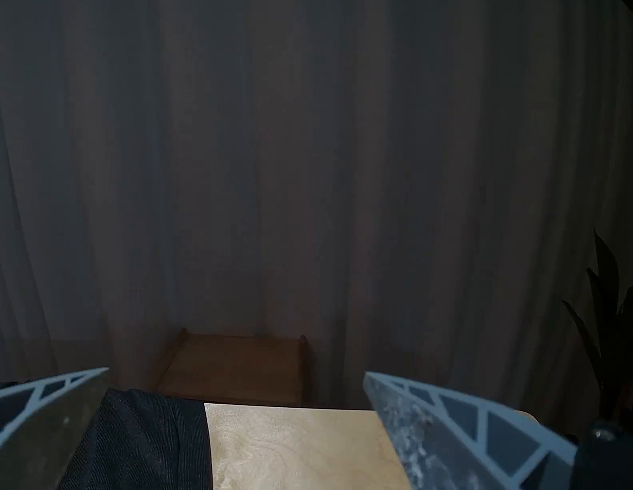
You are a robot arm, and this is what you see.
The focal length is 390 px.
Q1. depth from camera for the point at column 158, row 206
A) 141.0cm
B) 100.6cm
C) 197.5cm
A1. B

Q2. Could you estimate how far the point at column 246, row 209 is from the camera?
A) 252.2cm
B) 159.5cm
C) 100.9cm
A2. C

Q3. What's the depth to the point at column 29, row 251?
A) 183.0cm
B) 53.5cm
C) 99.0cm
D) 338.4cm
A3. C

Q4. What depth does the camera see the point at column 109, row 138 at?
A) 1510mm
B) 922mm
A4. B

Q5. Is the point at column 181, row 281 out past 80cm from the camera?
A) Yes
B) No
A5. A

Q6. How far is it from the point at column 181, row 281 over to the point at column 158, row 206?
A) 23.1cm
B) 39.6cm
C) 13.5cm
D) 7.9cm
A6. A

